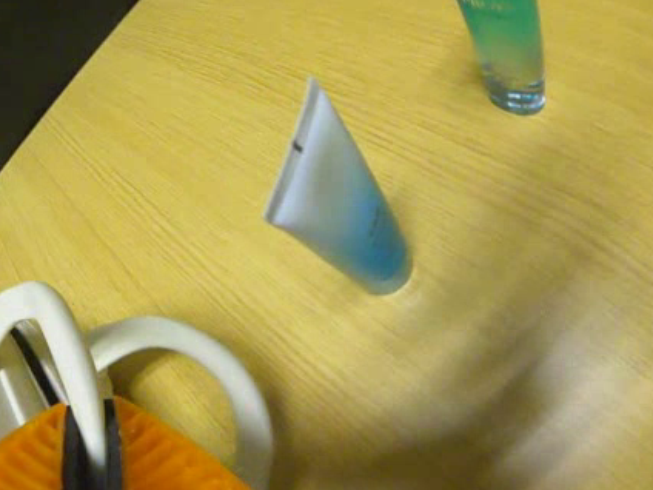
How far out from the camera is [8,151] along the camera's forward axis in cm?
38.7

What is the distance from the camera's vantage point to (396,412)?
21.0 centimetres

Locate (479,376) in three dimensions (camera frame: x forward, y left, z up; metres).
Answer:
(0.205, -0.074, -0.064)

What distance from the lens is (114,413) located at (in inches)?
4.75

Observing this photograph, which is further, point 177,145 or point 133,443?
point 177,145

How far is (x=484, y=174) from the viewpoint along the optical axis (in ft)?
0.78

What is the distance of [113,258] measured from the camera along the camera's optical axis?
0.30m

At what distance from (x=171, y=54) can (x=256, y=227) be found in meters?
0.20

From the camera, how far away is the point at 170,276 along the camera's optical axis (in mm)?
280

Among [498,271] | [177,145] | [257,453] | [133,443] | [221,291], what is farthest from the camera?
[177,145]

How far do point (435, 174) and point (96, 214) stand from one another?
0.23m

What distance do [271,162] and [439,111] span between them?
0.10 meters

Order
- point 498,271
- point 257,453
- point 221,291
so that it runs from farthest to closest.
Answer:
point 221,291, point 498,271, point 257,453

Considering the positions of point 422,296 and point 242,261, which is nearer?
point 422,296

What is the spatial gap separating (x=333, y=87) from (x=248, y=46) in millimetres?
89

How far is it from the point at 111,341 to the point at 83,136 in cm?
25.1

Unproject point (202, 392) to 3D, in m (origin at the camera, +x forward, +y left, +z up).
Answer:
(0.238, 0.058, -0.086)

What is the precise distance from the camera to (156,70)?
36.0 centimetres

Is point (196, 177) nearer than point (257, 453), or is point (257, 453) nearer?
point (257, 453)

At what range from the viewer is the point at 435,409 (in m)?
0.21

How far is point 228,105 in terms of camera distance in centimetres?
31.6

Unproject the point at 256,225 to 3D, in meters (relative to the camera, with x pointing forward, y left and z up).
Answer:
(0.274, 0.040, 0.012)

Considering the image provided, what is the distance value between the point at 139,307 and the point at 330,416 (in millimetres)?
140
